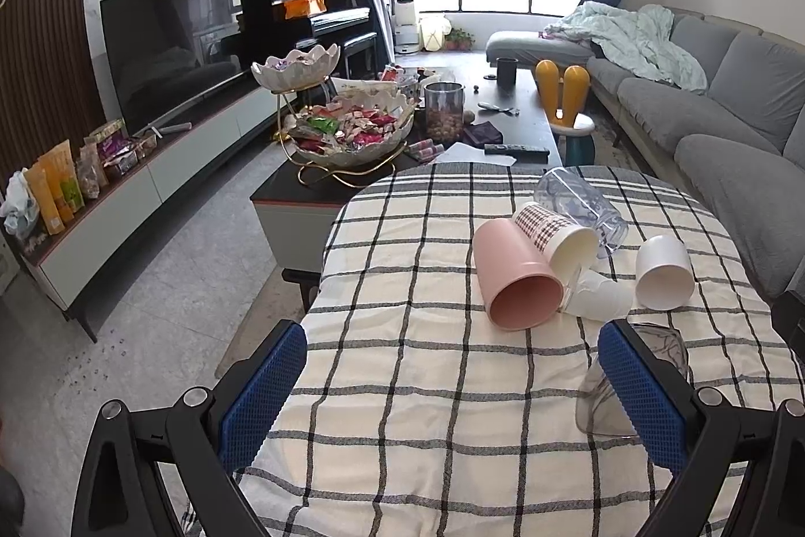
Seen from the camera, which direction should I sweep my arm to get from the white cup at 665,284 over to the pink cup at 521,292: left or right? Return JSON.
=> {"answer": "left"}
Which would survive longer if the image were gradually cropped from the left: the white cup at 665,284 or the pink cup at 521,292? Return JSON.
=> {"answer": "the white cup"}
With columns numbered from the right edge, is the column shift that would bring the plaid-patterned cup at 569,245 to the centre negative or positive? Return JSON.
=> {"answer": "positive"}
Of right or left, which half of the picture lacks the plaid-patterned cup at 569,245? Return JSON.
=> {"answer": "left"}
